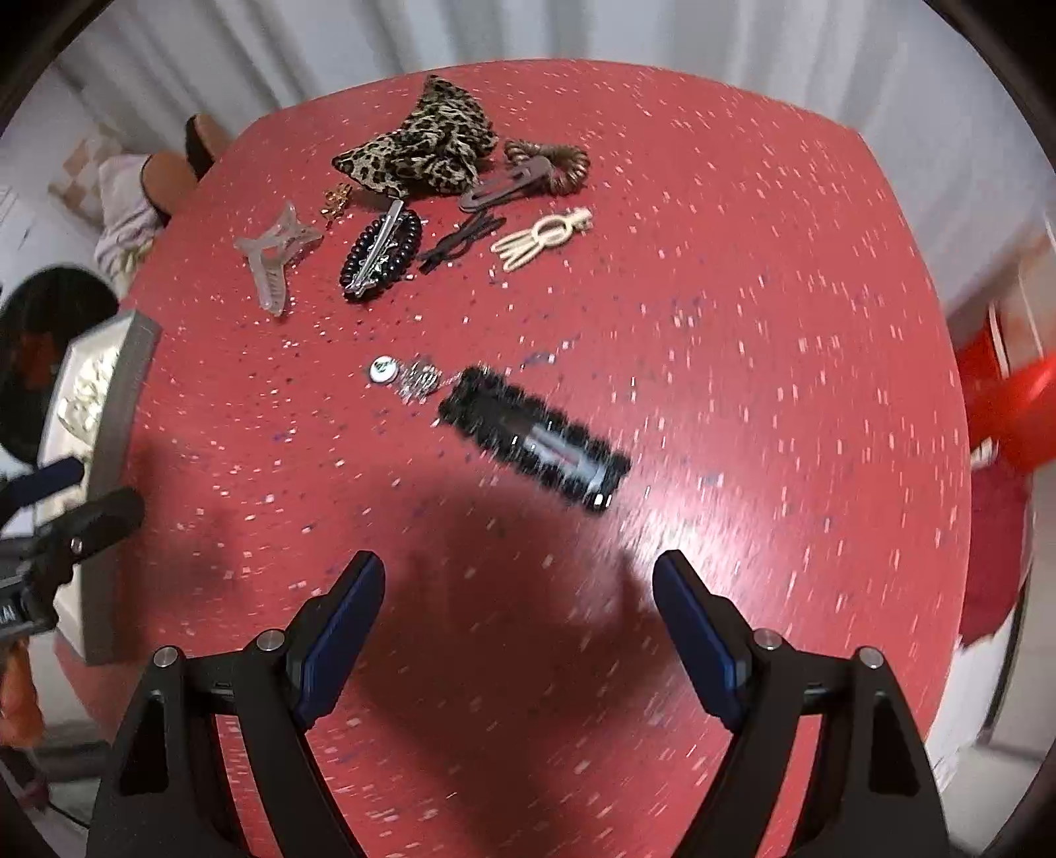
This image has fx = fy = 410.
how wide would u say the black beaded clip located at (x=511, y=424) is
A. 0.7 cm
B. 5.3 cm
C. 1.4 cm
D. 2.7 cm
D
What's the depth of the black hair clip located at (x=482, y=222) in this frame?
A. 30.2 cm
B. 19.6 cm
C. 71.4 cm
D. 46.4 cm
B
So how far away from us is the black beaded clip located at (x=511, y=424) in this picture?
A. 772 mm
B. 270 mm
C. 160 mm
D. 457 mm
C
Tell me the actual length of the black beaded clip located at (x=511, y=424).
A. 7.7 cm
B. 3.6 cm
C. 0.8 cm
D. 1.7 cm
A
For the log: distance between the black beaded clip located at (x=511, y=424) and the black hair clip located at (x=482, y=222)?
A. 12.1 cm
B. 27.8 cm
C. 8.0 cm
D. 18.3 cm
A
